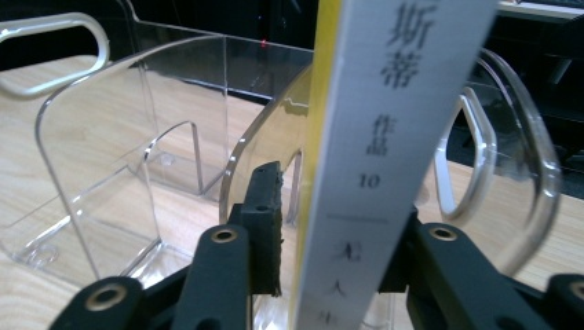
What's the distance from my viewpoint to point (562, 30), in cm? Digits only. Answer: 105.5
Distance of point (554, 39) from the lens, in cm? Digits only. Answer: 107.8
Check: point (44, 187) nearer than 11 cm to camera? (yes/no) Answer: no
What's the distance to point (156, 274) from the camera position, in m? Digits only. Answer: 0.191
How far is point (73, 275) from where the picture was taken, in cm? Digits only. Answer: 18.7
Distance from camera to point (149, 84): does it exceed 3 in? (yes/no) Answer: yes
